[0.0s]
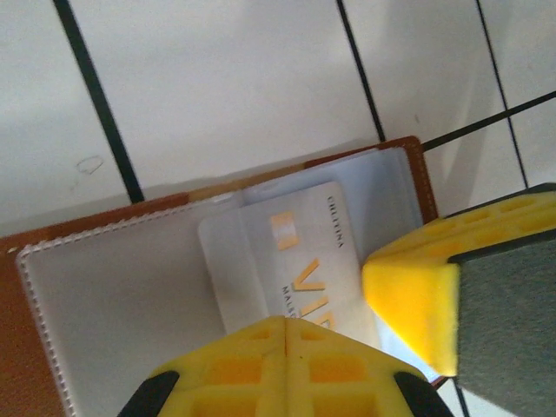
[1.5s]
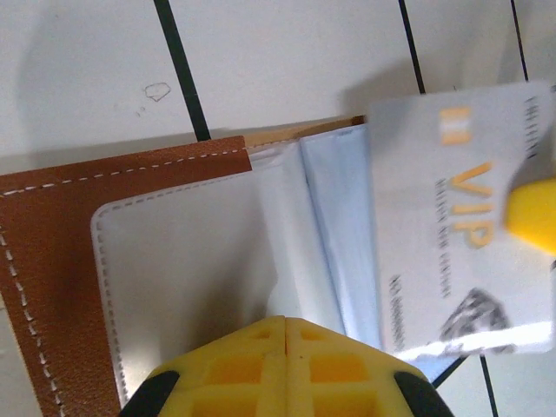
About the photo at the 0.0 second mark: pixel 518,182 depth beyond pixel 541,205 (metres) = 0.09
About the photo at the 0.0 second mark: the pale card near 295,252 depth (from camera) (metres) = 0.11
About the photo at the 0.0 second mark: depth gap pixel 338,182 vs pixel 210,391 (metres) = 0.07
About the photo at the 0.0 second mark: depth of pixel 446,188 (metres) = 0.16
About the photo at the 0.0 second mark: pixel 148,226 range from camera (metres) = 0.10
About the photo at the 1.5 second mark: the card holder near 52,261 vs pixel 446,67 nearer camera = card holder near 52,261
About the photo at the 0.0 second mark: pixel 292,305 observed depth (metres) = 0.11
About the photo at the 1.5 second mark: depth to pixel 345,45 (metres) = 0.12
